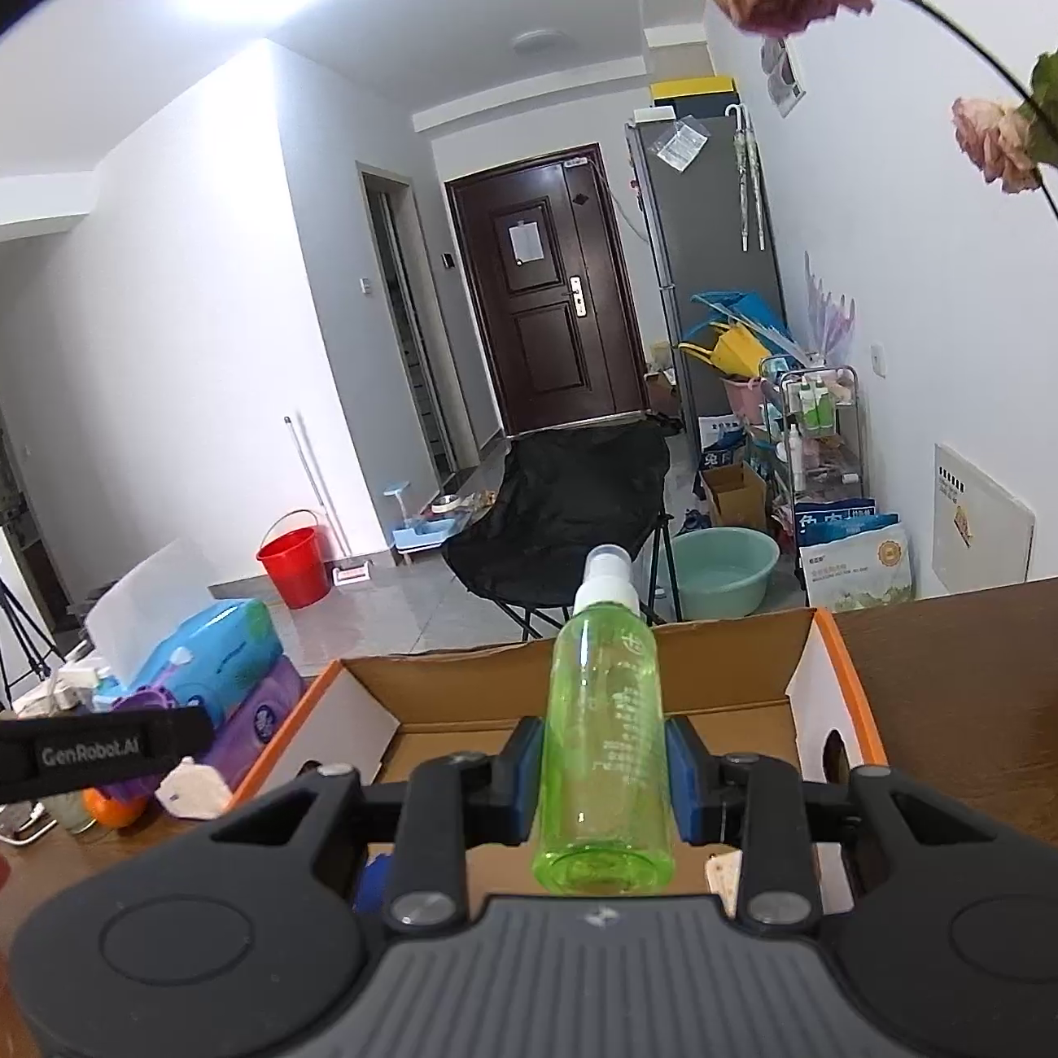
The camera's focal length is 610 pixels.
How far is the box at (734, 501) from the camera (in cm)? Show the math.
Real size ~ 20.0 cm
Edges: (711, 506), (766, 495)
Apparent size = sqrt((766 - 711)**2 + (506 - 495)**2) = 56 px
Distance from the camera = focal length * real size / apparent size = 610 * 20.0 / 56 = 217.9 cm
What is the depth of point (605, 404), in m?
4.586
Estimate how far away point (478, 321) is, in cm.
432.1
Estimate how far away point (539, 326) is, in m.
4.328
